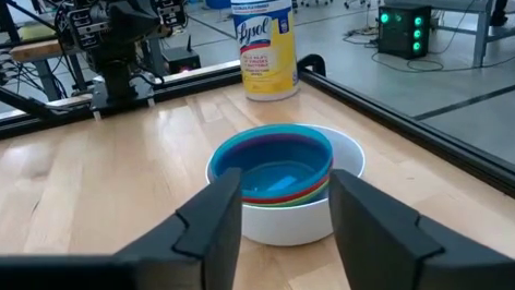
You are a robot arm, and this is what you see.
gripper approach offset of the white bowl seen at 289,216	0.157 m
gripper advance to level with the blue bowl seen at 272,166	0.256 m
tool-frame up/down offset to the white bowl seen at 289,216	0.120 m down
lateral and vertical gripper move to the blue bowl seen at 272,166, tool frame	0.006 m right, then 0.123 m down
